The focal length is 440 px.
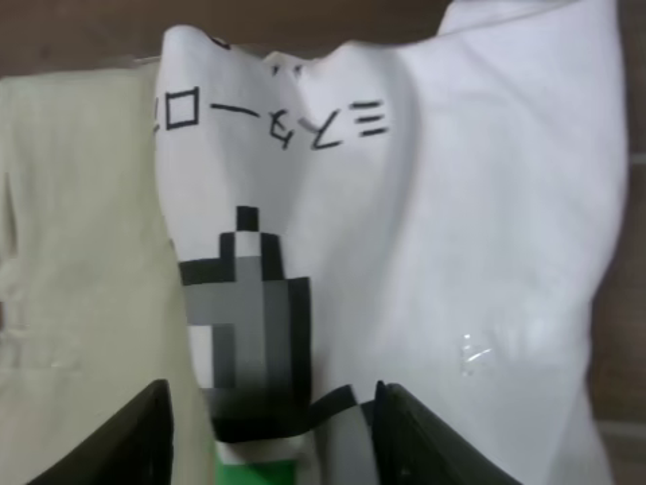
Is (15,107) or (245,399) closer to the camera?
(245,399)

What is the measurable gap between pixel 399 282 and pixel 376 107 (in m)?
0.052

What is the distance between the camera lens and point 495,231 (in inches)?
5.56

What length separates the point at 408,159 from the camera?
0.134 m

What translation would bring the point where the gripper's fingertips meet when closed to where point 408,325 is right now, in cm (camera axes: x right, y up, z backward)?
(3.4, 1.0, -3.7)

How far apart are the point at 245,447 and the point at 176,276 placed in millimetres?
60

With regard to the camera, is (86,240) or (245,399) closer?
(245,399)

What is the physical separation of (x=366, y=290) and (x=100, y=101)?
0.380 feet

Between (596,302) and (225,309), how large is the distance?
158 mm

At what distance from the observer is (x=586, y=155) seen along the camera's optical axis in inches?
5.63

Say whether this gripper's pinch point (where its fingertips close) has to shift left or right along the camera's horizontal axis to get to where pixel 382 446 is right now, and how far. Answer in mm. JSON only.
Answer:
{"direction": "right", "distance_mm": 21}

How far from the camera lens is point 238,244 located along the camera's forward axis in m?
0.106

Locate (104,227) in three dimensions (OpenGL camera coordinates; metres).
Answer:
(-0.077, 0.005, -0.148)

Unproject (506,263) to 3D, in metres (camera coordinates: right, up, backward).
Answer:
(0.056, -0.006, -0.140)

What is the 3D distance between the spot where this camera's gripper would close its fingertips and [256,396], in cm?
1.3

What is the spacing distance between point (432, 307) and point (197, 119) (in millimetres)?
86

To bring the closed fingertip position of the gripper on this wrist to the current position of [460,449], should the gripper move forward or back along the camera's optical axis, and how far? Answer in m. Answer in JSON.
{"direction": "back", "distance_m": 0.029}

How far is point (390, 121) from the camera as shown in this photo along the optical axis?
0.431 feet

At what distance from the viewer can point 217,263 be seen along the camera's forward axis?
0.105m

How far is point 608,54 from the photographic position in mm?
142

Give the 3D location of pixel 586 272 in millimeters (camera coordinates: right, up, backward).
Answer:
(81, -9, -142)

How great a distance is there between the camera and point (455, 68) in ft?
0.473

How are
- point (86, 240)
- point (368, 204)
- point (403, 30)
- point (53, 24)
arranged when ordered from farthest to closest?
point (53, 24), point (403, 30), point (86, 240), point (368, 204)

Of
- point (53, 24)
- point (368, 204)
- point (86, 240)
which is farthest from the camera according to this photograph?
point (53, 24)

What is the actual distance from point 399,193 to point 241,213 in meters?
0.050

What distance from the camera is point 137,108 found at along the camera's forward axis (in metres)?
0.150
